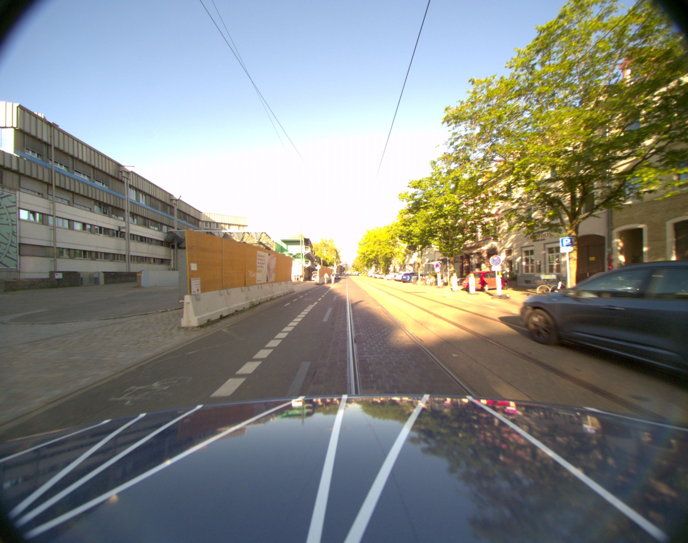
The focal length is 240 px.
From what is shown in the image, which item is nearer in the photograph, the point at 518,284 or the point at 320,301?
the point at 320,301

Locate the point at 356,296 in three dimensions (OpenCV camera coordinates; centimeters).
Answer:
(84, 160, 1766)

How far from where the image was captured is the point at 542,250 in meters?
18.5

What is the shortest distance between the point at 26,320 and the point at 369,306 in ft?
44.0

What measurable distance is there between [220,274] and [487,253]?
1026 inches

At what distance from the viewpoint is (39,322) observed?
8.41 m

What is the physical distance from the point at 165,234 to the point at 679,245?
2169 inches

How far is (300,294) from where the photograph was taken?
1944 cm

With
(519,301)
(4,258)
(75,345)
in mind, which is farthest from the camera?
(4,258)

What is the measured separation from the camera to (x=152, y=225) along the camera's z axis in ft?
125

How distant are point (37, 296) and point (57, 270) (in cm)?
1113

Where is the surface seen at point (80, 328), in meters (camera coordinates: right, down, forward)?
(-8.58, 1.76, 7.82)

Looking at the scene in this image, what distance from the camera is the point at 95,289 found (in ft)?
66.4

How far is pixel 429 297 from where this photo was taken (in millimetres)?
16465

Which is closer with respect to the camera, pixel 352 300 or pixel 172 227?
pixel 352 300

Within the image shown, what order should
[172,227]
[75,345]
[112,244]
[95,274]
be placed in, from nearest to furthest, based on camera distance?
[75,345], [95,274], [112,244], [172,227]

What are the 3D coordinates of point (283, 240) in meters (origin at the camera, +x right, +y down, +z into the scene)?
(-12.98, -7.18, 51.08)

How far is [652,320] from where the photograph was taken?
3160 mm

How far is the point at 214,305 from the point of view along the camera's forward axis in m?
8.66

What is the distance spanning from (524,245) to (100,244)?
4439 cm

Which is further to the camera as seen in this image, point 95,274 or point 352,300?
point 95,274

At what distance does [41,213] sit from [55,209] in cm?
105

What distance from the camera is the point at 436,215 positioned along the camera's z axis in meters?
21.1
